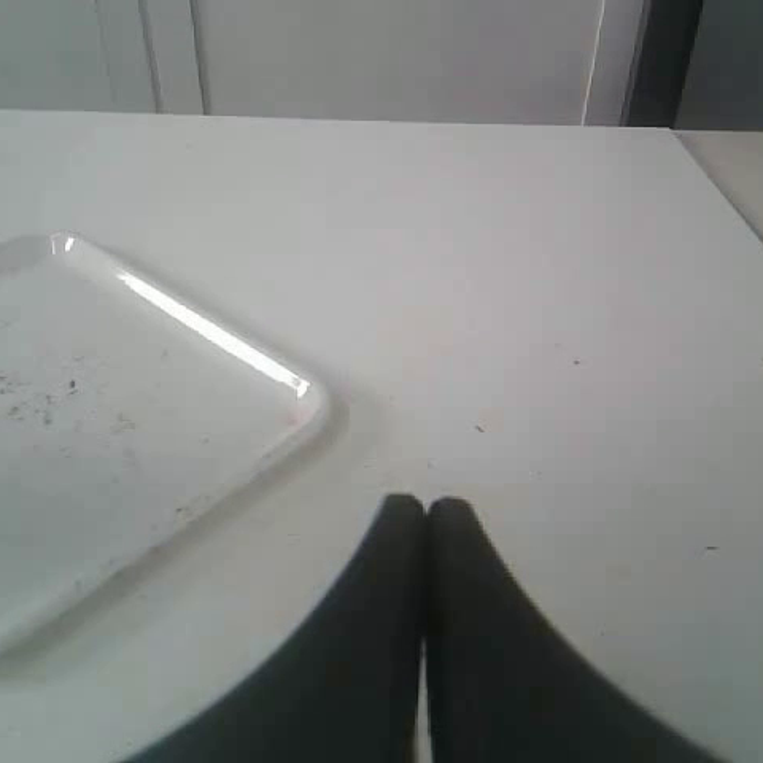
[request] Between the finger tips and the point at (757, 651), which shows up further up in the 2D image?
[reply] The finger tips
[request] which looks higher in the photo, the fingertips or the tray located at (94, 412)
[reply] The tray located at (94, 412)
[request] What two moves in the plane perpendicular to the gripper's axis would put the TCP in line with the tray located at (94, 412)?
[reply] Left: 15.1 cm; down: 8.5 cm
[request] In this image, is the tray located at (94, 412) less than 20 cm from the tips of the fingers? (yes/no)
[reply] No
